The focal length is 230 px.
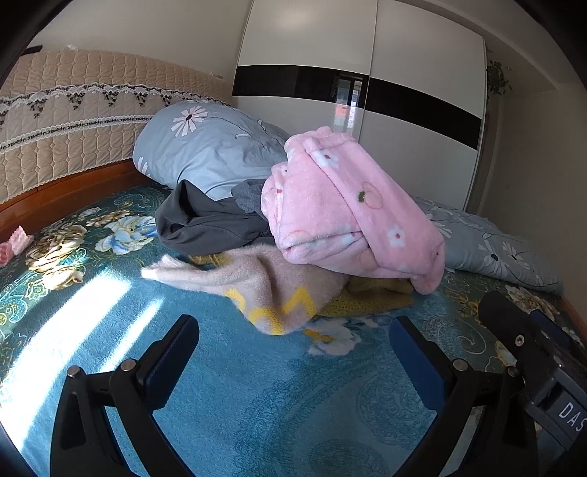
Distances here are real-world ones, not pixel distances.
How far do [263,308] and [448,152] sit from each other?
189.5cm

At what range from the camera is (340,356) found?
0.265m

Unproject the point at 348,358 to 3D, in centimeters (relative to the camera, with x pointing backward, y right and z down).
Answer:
(-26.3, 7.2, 13.7)

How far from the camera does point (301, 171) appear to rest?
28.0 cm

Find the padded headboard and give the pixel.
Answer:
(66, 121)

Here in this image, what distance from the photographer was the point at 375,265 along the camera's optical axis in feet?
1.031

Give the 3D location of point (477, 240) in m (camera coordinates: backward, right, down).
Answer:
(-0.585, 0.638, -0.043)

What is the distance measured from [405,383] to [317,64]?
194.8 centimetres

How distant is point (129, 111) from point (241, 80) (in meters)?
1.257

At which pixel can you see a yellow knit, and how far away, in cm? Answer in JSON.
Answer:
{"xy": [371, 297], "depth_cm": 35.6}

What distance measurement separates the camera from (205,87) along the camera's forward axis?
102.1 cm

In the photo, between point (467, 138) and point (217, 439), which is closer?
point (217, 439)

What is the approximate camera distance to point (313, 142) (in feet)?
0.888

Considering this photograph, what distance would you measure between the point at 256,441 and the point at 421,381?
0.572 feet

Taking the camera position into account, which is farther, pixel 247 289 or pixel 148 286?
pixel 148 286

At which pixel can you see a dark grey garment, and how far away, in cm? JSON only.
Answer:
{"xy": [206, 224], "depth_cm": 34.4}

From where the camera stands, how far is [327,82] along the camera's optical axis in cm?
135.1

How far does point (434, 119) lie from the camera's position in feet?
4.196

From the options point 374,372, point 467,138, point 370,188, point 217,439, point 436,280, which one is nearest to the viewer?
point 217,439

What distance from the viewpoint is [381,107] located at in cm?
135.7
